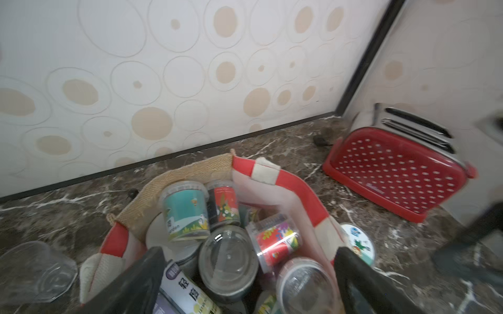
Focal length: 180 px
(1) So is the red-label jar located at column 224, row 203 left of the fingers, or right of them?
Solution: Left.
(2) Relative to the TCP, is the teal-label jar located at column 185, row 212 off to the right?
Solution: No.
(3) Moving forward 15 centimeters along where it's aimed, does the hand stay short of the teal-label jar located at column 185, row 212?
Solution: No.
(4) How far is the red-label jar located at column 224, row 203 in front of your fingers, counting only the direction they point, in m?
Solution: 0.15 meters.
